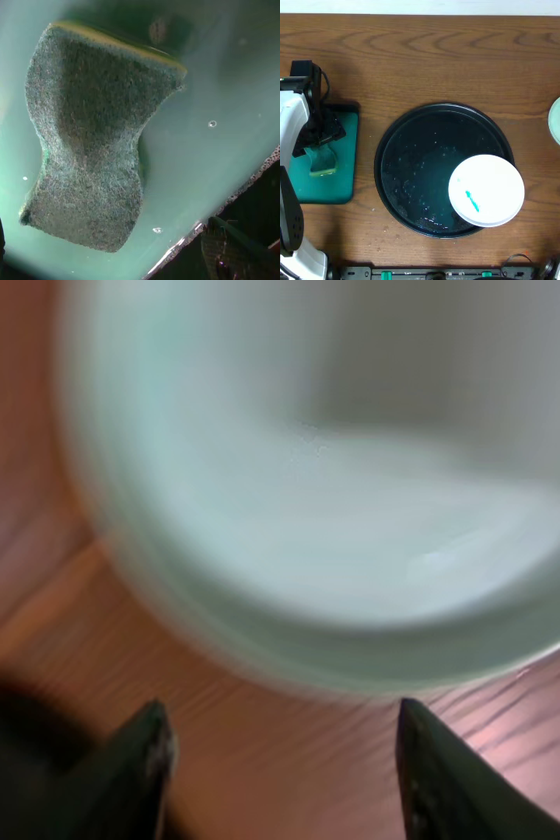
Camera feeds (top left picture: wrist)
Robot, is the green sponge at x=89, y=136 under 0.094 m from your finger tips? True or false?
true
